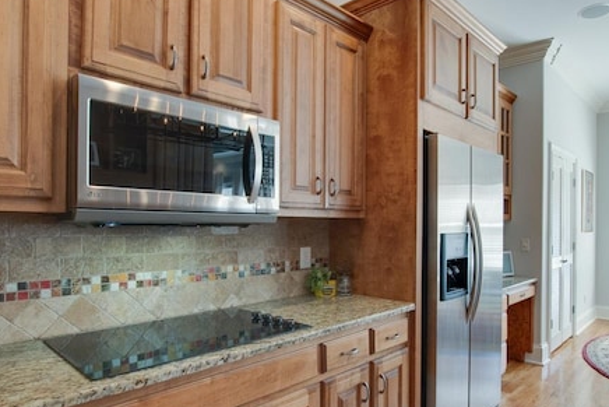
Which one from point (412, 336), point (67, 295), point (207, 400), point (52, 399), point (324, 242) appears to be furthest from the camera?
point (324, 242)

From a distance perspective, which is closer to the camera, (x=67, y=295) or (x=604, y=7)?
(x=67, y=295)

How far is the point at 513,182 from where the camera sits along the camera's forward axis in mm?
4198

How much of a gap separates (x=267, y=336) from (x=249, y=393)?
0.22 meters

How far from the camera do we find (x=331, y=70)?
7.62ft

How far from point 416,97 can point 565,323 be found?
3730mm

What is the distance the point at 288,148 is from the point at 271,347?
3.12 feet

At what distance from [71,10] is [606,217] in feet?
21.5

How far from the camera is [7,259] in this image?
1.63 metres

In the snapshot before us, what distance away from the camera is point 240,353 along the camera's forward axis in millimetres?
1467

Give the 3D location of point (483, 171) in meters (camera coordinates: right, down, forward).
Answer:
(1.14, -0.20, 2.64)

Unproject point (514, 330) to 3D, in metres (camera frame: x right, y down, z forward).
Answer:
(2.08, 1.25, 3.99)

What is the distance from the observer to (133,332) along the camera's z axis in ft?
5.75

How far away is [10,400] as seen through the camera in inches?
43.3

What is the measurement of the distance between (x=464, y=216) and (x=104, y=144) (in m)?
1.89

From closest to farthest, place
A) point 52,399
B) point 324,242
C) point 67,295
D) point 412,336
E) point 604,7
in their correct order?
point 52,399 → point 67,295 → point 412,336 → point 324,242 → point 604,7

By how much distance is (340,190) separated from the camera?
232cm

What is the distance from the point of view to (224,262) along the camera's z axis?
7.21 feet

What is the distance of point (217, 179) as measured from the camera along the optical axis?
1.75 m

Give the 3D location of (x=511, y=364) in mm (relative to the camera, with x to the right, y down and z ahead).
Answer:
(1999, 1547, 3871)

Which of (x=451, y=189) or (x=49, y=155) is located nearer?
(x=49, y=155)

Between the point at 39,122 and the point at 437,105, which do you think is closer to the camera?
the point at 39,122

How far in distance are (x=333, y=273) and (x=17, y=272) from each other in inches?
59.7
